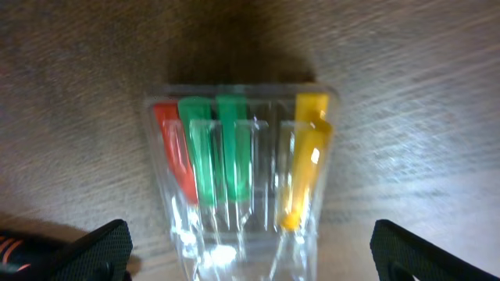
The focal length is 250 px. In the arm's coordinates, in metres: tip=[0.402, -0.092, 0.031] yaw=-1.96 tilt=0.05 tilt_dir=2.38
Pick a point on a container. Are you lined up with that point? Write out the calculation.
Container: pixel (240, 136)
Going straight down, the gripper lands at: (249, 180)
Offset right in the image ≈ -0.004 m
Offset up in the image ≈ 0.025 m
Image right, in the arm's axes = (cos(yaw), sin(yaw)) = (cos(-1.96), sin(-1.96)) = (-0.379, -0.925)
Image up, in the arm's axes = (-sin(yaw), cos(yaw)) = (0.925, -0.379)
Move = offset right · image right + offset up · image up = -0.004 · (-0.379, -0.925) + 0.025 · (0.925, -0.379) = (0.025, -0.006) m
Goal = tip + move = (0.402, -0.092) + (0.025, -0.006) = (0.427, -0.098) m
Length of the move = √(0.025² + (-0.006)²) = 0.026 m
Lined up (within 0.02 m)? 0.026 ≥ 0.02, so no
